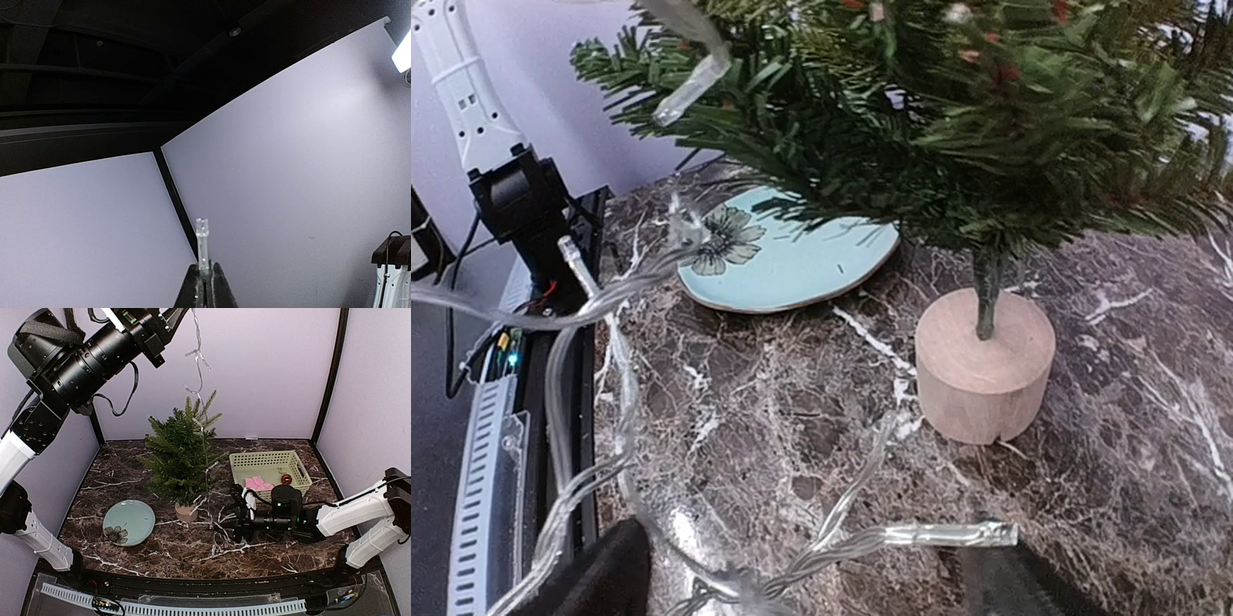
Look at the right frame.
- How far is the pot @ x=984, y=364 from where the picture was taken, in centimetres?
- The camera is separated from the pot @ x=984, y=364 by 22.9 cm.
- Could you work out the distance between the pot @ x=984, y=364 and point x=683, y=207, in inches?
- The pot @ x=984, y=364 and point x=683, y=207 are 16.1 in apart.
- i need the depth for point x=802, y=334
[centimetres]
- Point x=802, y=334 has a depth from the camera of 33.9 cm.
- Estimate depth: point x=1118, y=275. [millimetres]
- The distance from the camera to point x=1118, y=275 is 321 mm.
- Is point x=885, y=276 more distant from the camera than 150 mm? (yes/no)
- yes
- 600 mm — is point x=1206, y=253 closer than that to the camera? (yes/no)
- yes
